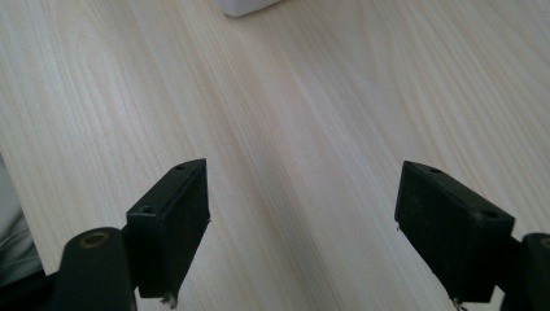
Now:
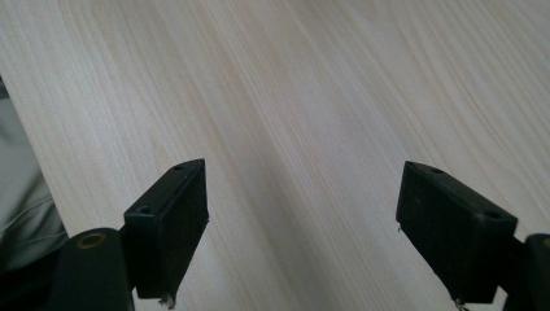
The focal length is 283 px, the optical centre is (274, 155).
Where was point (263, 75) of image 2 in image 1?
[256, 130]
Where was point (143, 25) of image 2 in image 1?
[136, 70]
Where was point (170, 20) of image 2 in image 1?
[165, 66]
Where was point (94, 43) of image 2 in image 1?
[85, 87]
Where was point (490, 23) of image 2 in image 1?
[487, 86]
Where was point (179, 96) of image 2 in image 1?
[170, 147]
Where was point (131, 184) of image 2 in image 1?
hidden
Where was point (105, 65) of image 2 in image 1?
[96, 111]
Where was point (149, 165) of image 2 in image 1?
hidden
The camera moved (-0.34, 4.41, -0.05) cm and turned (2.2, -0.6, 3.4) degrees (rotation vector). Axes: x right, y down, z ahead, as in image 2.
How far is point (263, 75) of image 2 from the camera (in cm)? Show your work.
Same point in image 1: (256, 130)
Lens distortion: small
With the camera's turn undone = (256, 130) rotated by (-2.2, 0.6, -3.4) degrees = (258, 142)
Shift in y = 142 − 75 = 67 px
Pixels from centre = 142 − 155 = -13 px
Depth = (focal length × move down − pixels from centre × move ahead) / shift = (283 × 4.41 − (-13) × (-0.05)) / 67 = (1248.03 − 0.65) / 67 = 1247.38 / 67 = 18.6 cm
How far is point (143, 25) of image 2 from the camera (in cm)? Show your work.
Same point in image 1: (136, 70)
Lens distortion: small
With the camera's turn undone = (136, 70) rotated by (-2.2, 0.6, -3.4) degrees = (137, 90)
Shift in y = 90 − 25 = 65 px
Pixels from centre = 90 − 155 = -65 px
Depth = (focal length × move down − pixels from centre × move ahead) / shift = (283 × 4.41 − (-65) × (-0.05)) / 65 = (1248.03 − 3.25) / 65 = 1244.78 / 65 = 19.2 cm
